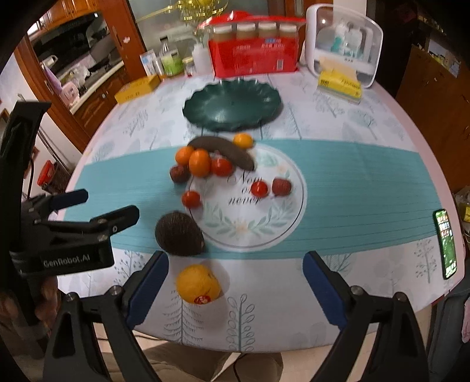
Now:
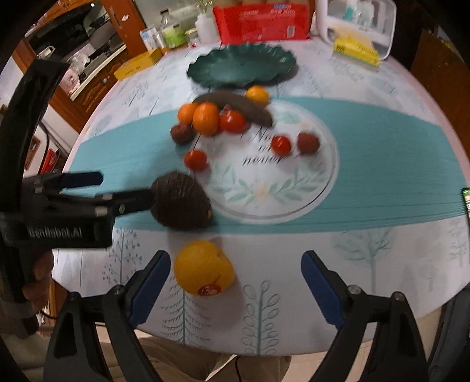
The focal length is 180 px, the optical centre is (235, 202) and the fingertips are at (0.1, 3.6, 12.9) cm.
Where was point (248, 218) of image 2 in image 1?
[231, 247]
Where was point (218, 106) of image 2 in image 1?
[209, 151]
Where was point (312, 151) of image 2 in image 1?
[285, 193]
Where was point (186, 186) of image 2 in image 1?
[185, 224]
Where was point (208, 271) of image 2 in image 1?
[202, 286]
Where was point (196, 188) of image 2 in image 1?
[193, 224]
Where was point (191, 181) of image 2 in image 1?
[189, 219]
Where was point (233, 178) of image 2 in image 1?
[220, 215]
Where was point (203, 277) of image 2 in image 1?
[198, 290]
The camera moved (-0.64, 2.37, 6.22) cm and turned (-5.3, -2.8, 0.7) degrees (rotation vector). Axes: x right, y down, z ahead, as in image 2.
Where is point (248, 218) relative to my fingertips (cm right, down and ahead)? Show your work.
In image 1: (231, 247)
Lens distortion: too large to triangulate
Depth ≈ 19.5 cm
Right of the camera = (x − centre x) × depth ÷ focal length = (248 − 235) × 19.5 ÷ 180 = 1.4 cm
Down from the camera = (y − centre y) × depth ÷ focal length = (218 − 202) × 19.5 ÷ 180 = 1.7 cm
Offset = (right, down, depth) − fingertips = (1.4, 1.7, 19.5) − (0.1, 3.6, 12.9) = (1.3, -1.9, 6.6) cm
Between the fingers? no
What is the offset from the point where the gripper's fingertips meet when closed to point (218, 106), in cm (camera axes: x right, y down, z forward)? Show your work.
In image 1: (209, 151)
Lens distortion: too large to triangulate
Depth ≈ 24.8 cm
Right of the camera ≈ -2.7 cm
Down from the camera ≈ -14.8 cm
Offset = (right, down, depth) − fingertips = (-2.7, -14.8, 24.8) − (0.1, 3.6, 12.9) = (-2.8, -18.4, 11.9) cm
Between the fingers? no
